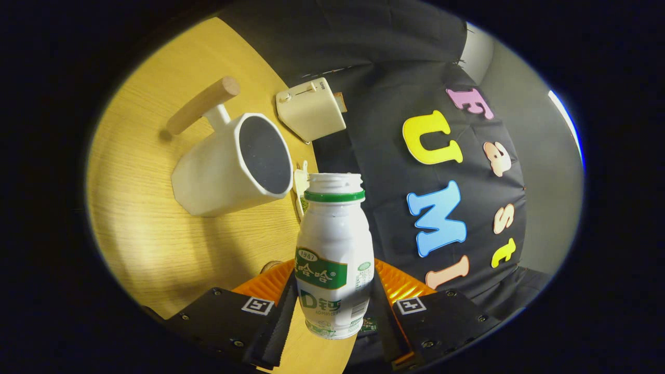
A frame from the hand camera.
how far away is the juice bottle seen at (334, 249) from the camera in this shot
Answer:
~87 mm
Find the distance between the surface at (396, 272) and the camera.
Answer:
~108 mm
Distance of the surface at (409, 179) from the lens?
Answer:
~679 mm
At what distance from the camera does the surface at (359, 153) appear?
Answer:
~707 mm
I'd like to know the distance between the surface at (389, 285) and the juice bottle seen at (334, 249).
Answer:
~50 mm
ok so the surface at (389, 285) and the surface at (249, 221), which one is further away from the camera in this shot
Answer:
the surface at (249, 221)
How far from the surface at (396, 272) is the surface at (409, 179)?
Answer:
~645 mm
